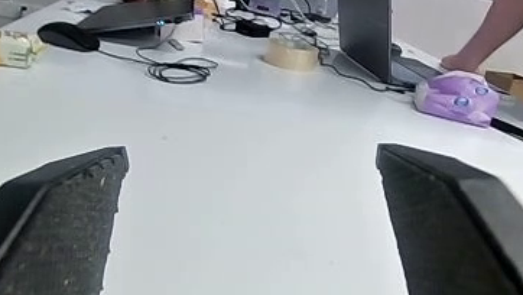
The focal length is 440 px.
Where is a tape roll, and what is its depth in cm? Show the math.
Location: (292, 54)
Endpoints: (269, 45), (318, 60)
Apparent span = sqrt((318 - 269)^2 + (60 - 45)^2) = 51 px
Actual span ≈ 10.6 cm
Distance = focal length * actual span / apparent span = 440 * 10.6 / 51 = 91.5 cm
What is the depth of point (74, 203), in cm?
7.6
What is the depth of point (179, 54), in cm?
84.4
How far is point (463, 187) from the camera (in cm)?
7.1
